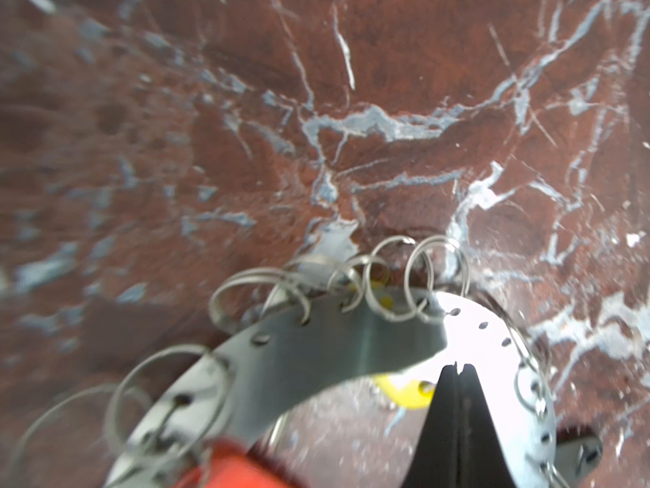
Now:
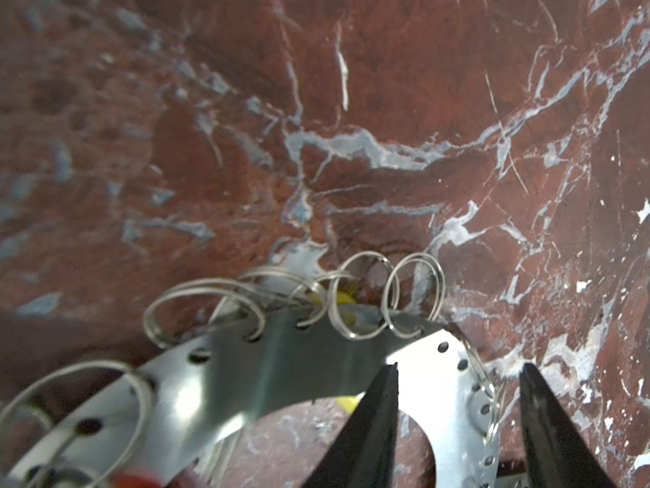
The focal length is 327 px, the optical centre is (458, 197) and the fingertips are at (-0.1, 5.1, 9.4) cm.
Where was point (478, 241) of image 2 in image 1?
[507, 203]
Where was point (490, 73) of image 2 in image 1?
[496, 25]
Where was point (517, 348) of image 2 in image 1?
[567, 309]
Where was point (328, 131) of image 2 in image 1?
[340, 112]
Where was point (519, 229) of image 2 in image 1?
[552, 185]
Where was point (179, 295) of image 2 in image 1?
[235, 283]
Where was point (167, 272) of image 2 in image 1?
[222, 259]
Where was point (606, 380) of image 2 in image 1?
out of view
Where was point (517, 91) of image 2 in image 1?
[528, 38]
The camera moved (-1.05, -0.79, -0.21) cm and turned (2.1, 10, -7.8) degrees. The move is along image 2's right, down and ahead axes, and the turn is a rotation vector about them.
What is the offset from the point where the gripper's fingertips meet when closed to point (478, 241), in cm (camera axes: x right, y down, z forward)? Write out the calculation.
Match in image 1: (507, 203)
Lens distortion: small
Corrected for the turn = (507, 203) rotated by (-2.1, -10, 7.8) degrees = (448, 218)
Parallax in x = 448 - 478 = -30 px
Pixels from centre = 448 - 458 = -10 px
Depth = (focal length * move right - pixels from centre * move ahead) / parallax = (327 * (-1.05) - (-10) * (-0.21)) / (-30) = (-343.35 - 2.1) / (-30) = -345.45 / (-30) = 11.5 cm
Right of the camera = (x - centre x) * depth / focal length = (478 - 458) * 11.5 / 327 = 0.7 cm
Down from the camera = (y - centre y) * depth / focal length = (241 - 197) * 11.5 / 327 = 1.5 cm
From the fingertips = (right, down, depth) - fingertips = (0.7, 1.5, 11.5) - (-0.1, 5.1, 9.4) = (0.8, -3.6, 2.1) cm
Between the fingers? no
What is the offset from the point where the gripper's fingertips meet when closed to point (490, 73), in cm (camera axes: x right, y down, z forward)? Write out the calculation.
Match in image 1: (496, 25)
Lens distortion: small
Corrected for the turn = (496, 25) rotated by (-2.1, -10, 7.8) degrees = (460, 44)
Parallax in x = 460 - 490 = -30 px
Pixels from centre = 460 - 458 = 2 px
Depth = (focal length * move right - pixels from centre * move ahead) / parallax = (327 * (-1.05) - 2 * (-0.21)) / (-30) = (-343.35 - (-0.42)) / (-30) = -342.93 / (-30) = 11.4 cm
Right of the camera: about 1.1 cm
Down from the camera: about -4.0 cm
From the fingertips = (right, down, depth) - fingertips = (1.1, -4.0, 11.4) - (-0.1, 5.1, 9.4) = (1.2, -9.1, 2.0) cm
Between the fingers? no
